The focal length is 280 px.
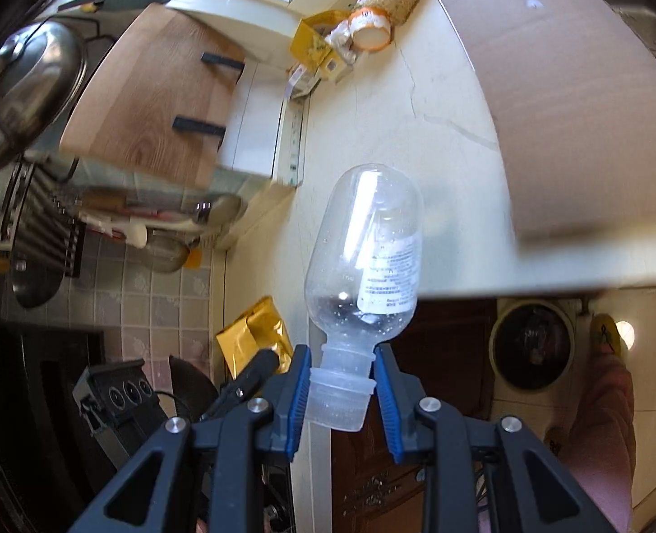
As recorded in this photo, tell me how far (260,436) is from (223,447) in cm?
1.4

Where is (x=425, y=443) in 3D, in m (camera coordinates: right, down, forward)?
(0.027, 0.050, 0.063)

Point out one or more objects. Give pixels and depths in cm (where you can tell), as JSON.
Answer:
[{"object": "round bin", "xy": [533, 344], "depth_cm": 64.2}, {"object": "wrapper", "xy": [256, 335], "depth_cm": 19.8}, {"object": "clear empty plastic bottle", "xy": [368, 249]}]

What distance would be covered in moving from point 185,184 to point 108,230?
33.1cm

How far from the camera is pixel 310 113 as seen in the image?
446 millimetres

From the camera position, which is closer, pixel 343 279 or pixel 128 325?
pixel 343 279

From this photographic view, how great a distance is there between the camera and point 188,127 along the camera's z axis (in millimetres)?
309

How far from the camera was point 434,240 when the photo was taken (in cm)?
21.3

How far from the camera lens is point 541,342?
619 mm

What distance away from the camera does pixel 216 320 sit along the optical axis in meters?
0.831

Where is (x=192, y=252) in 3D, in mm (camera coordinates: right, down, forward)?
(-342, -39, 641)

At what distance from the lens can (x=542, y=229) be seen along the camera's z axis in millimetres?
132

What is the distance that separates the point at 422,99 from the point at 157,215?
1.644 feet

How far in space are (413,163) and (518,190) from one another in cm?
11.2

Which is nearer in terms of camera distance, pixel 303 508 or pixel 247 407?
pixel 247 407

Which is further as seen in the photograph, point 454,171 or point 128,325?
point 128,325

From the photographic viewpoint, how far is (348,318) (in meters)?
0.118

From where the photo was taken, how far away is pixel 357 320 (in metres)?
0.116
